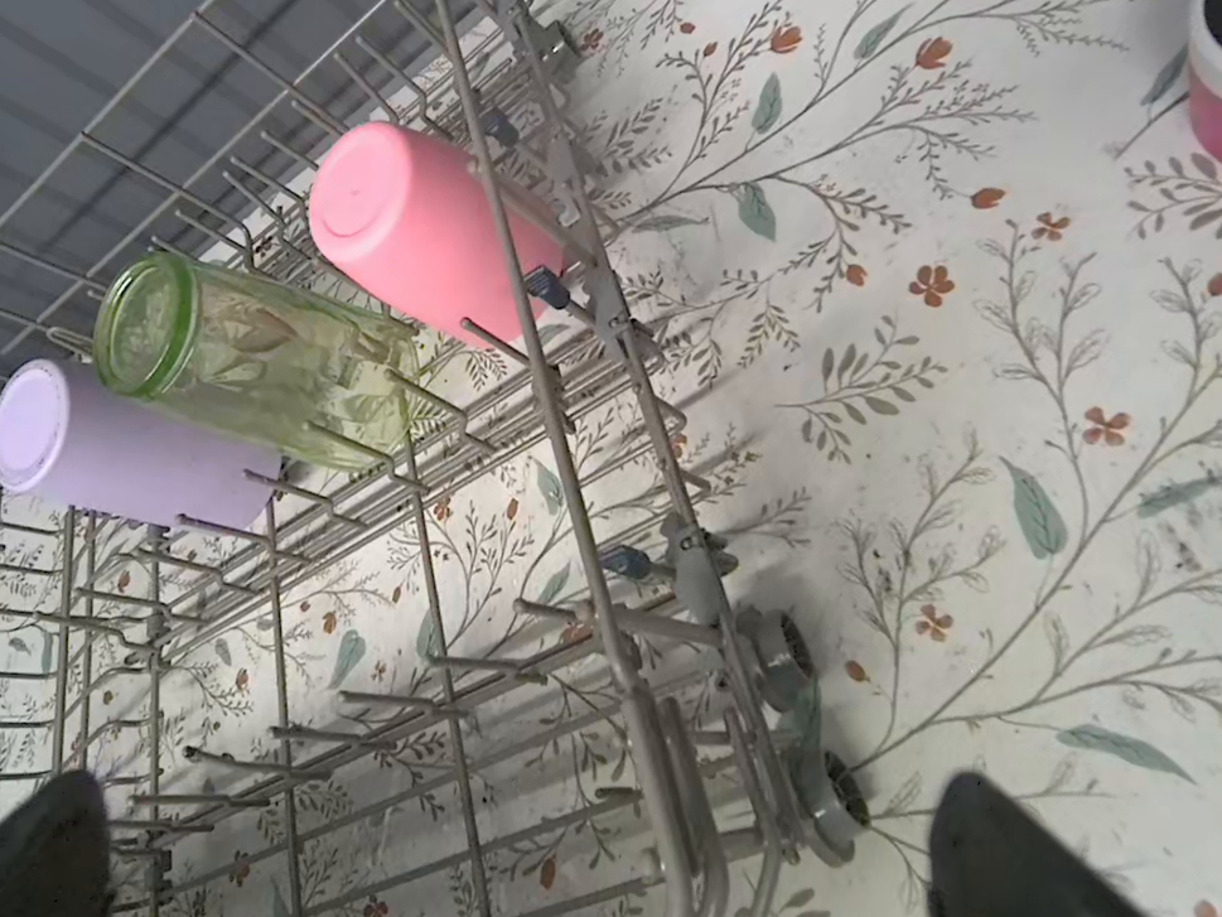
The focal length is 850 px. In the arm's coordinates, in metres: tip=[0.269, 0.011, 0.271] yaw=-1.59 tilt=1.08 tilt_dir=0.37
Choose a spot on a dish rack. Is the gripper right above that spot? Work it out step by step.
Dish rack: pixel (584, 753)
Spot straight below the gripper: (967, 810)
Gap right in the image ≈ -0.150 m
Gap up in the image ≈ 0.022 m
Image right, in the arm's axes = (cos(yaw), sin(yaw)) = (cos(-1.59), sin(-1.59)) = (-0.019, -1.000)
Image up, in the arm's axes = (-sin(yaw), cos(yaw)) = (1.000, -0.019)
Move = gap right × image right + gap up × image up = -0.150 × (-0.019, -1.000) + 0.022 × (1.000, -0.019) = (0.025, 0.150) m
Target = tip + move = (0.269, 0.011) + (0.025, 0.150) = (0.294, 0.161) m
Length of the move = √(0.025² + 0.150²) = 0.152 m
Lined up (within 0.02 m)? 0.152 ≥ 0.02, so no
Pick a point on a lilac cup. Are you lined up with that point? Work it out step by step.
Lilac cup: pixel (88, 449)
Spot straight below the gripper: (967, 810)
Gap right in the image ≈ -0.325 m
Gap up in the image ≈ 0.146 m
Image right, in the arm's axes = (cos(yaw), sin(yaw)) = (cos(-1.59), sin(-1.59)) = (-0.019, -1.000)
Image up, in the arm's axes = (-sin(yaw), cos(yaw)) = (1.000, -0.019)
Move = gap right × image right + gap up × image up = -0.325 × (-0.019, -1.000) + 0.146 × (1.000, -0.019) = (0.152, 0.322) m
Target = tip + move = (0.269, 0.011) + (0.152, 0.322) = (0.421, 0.333) m
Length of the move = √(0.152² + 0.322²) = 0.356 m
Lined up (within 0.02 m)? 0.356 ≥ 0.02, so no
